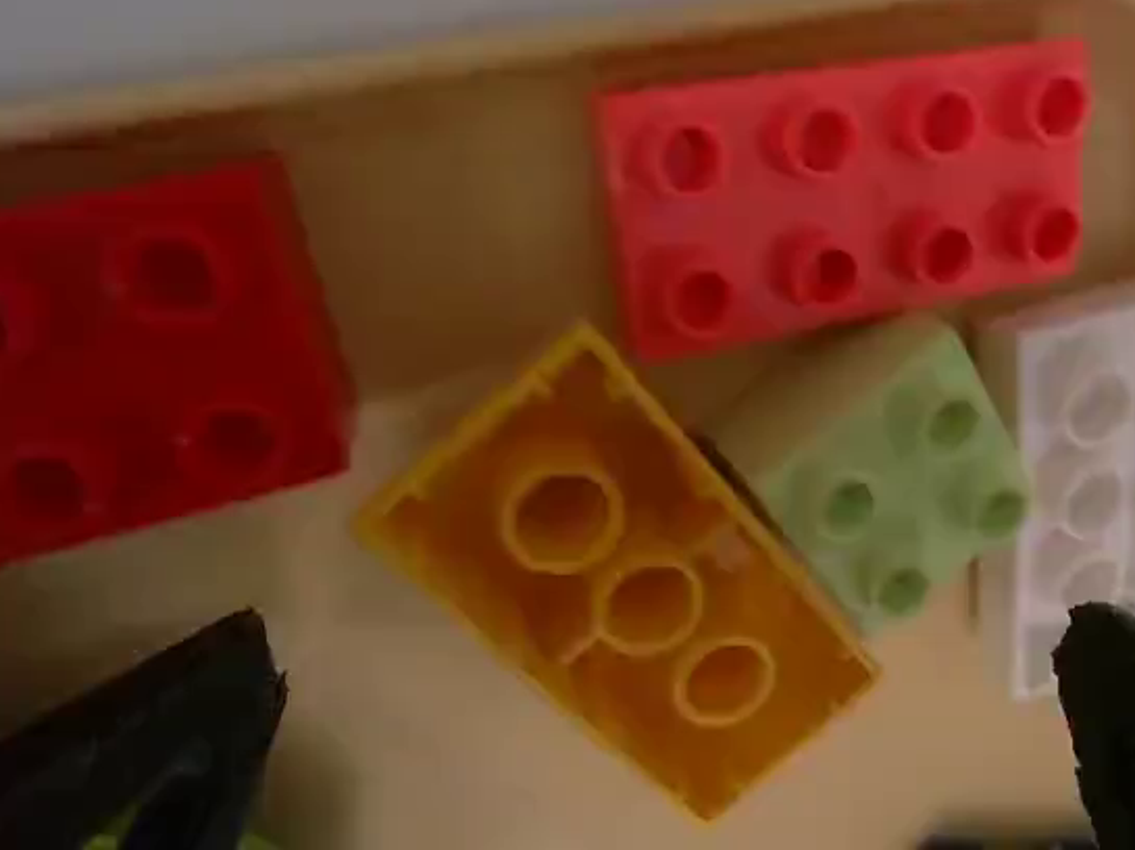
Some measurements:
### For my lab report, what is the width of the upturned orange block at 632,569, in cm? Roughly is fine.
~3 centimetres

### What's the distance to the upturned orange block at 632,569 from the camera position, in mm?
~94 millimetres

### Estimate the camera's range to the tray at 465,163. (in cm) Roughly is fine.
~10 centimetres

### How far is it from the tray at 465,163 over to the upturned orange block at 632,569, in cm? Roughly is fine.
~5 centimetres

